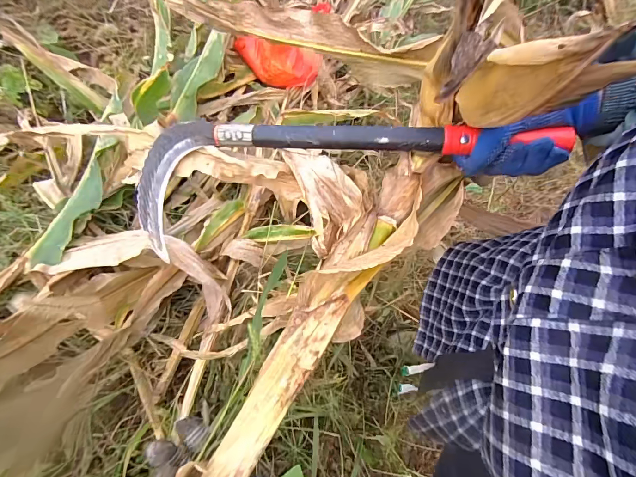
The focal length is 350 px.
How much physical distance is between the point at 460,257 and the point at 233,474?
0.349m

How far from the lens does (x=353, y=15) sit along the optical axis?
166.1 centimetres

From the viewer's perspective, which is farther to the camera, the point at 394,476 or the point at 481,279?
the point at 394,476

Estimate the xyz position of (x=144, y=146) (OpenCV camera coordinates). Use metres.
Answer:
(-0.215, -0.114, 0.438)

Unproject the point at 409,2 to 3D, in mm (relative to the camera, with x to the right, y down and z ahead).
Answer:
(507, -1310, 1965)

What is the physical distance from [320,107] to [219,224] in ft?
2.528

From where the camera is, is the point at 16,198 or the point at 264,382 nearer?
the point at 264,382

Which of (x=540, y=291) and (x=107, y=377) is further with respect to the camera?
(x=107, y=377)

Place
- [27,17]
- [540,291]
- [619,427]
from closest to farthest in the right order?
[619,427] < [540,291] < [27,17]

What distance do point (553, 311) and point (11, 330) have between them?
2.066ft

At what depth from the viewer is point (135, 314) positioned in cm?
60.8

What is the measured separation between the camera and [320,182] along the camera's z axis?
354 millimetres

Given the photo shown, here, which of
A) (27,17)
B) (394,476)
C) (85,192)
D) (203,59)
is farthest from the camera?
(27,17)

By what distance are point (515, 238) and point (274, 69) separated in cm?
102.7

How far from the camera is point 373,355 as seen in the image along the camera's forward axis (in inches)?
38.73

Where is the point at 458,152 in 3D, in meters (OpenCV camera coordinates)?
(0.143, -0.087, 0.359)

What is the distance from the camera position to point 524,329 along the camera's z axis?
19.7 centimetres

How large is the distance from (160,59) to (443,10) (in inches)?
83.55

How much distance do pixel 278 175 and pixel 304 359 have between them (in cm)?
20.5

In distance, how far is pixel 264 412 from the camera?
0.261m

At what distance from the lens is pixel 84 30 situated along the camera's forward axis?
132.7 centimetres

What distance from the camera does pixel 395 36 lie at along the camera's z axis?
5.441 ft

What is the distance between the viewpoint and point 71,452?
0.606 metres
